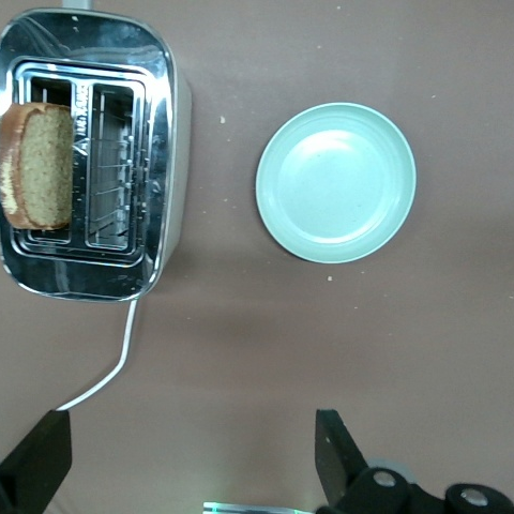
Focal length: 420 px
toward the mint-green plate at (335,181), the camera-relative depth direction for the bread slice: farther
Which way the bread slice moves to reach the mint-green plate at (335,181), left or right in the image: right.
